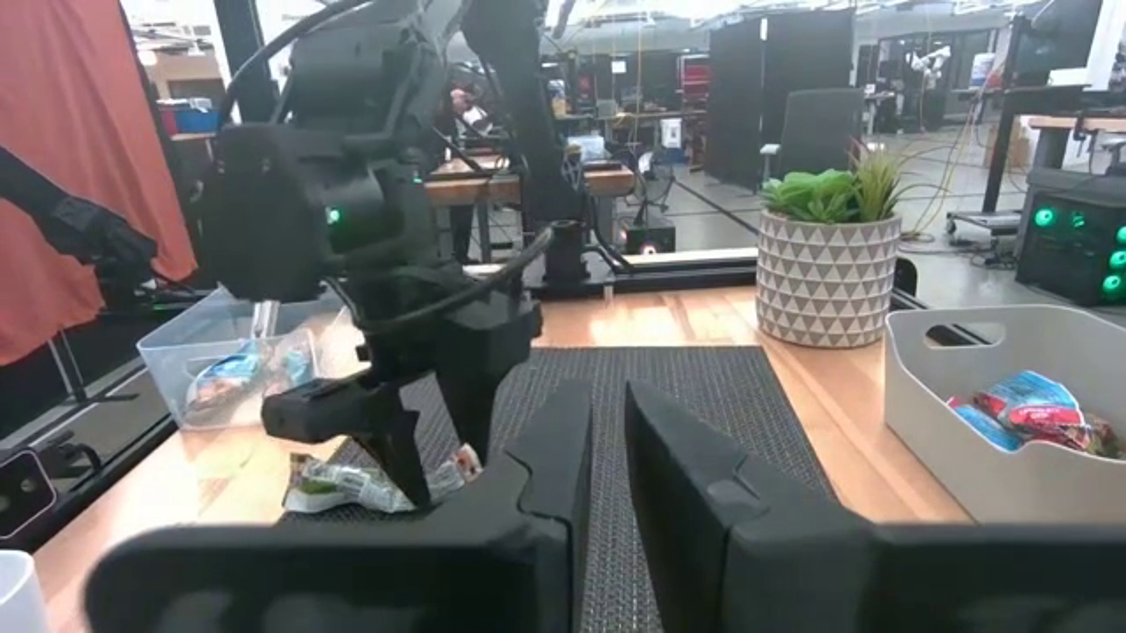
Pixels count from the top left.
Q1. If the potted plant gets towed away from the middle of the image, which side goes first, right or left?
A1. Right

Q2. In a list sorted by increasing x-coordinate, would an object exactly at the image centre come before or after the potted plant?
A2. Before

